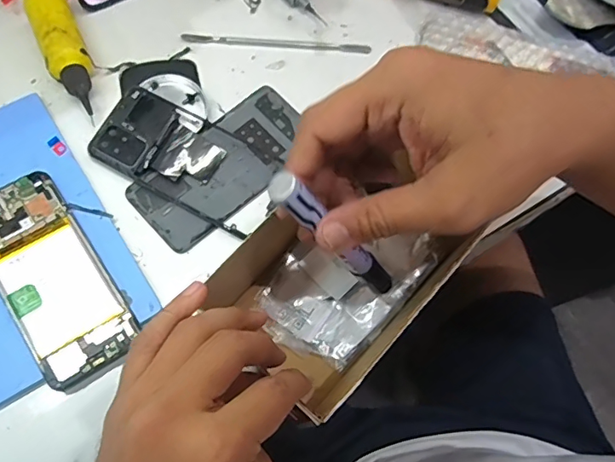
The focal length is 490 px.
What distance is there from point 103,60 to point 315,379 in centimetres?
32.6

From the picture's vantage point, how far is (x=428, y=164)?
235mm

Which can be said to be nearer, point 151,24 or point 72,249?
point 72,249

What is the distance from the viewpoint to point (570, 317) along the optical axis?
48.80 inches

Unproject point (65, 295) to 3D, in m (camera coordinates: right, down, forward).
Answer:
(-0.170, 0.045, 0.325)

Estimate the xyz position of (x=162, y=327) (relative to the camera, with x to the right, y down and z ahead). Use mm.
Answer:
(-69, 46, 223)

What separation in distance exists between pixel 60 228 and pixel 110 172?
0.210 ft

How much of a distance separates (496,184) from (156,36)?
1.149 feet

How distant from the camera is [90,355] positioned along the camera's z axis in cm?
31.1

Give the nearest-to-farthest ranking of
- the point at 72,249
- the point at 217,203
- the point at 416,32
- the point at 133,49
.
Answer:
the point at 72,249, the point at 217,203, the point at 133,49, the point at 416,32

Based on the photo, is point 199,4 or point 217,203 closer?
point 217,203

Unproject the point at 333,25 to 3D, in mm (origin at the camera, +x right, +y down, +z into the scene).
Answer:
(21, -187, 482)

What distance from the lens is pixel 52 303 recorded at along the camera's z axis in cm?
32.1

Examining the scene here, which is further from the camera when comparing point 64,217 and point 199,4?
point 199,4

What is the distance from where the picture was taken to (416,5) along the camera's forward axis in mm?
504

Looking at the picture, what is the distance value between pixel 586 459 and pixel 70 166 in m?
0.434

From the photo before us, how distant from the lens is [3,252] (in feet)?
1.084

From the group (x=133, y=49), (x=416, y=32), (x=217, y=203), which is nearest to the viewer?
(x=217, y=203)

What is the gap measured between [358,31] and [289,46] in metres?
0.066

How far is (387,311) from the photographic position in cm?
35.6

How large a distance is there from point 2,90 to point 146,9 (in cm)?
14.9

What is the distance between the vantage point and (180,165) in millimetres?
388

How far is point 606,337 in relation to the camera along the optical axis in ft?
4.015
